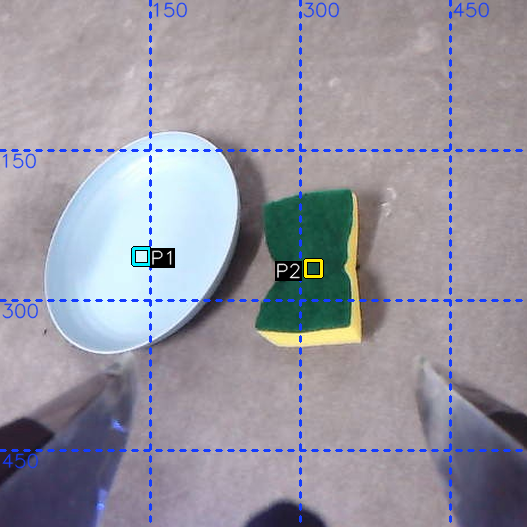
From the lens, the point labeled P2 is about 33.4 cm away.
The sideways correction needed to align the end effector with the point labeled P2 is 2.4 cm to the right.
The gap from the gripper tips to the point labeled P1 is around 33.8 cm.
